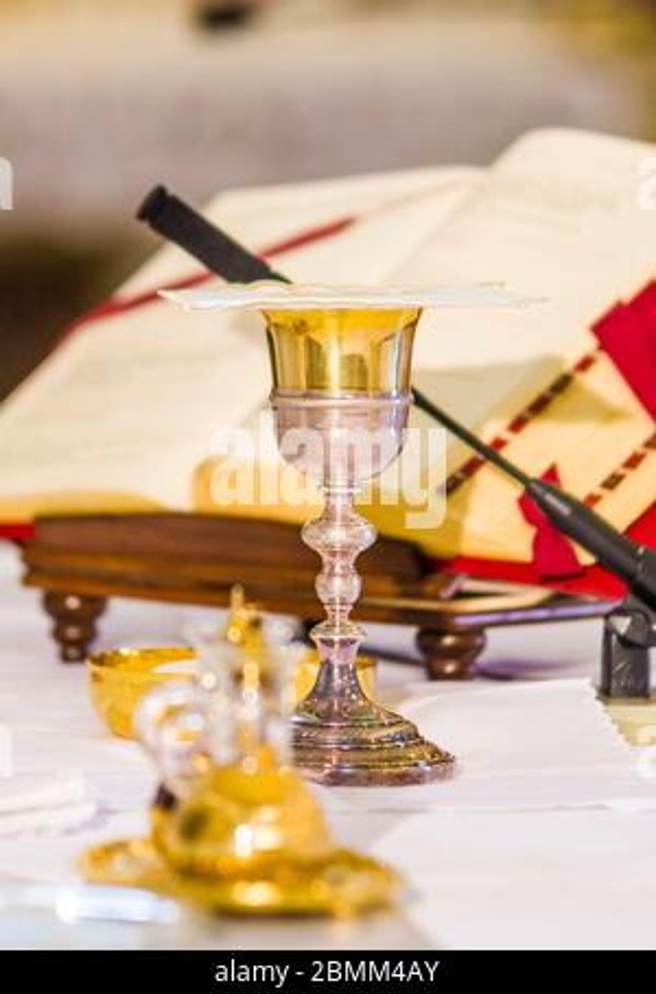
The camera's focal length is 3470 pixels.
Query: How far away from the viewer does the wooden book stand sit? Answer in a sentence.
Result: The estimated depth of the wooden book stand from the camera is 1.91 metres.
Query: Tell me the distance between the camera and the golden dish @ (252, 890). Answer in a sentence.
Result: The picture puts the golden dish @ (252, 890) at a depth of 1.30 metres.
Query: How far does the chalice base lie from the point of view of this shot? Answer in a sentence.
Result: Relative to the camera, the chalice base sits at a depth of 1.59 metres.
